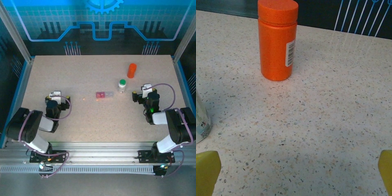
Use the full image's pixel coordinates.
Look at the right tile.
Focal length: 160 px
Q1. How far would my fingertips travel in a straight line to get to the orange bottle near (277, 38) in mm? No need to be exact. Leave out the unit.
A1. 160

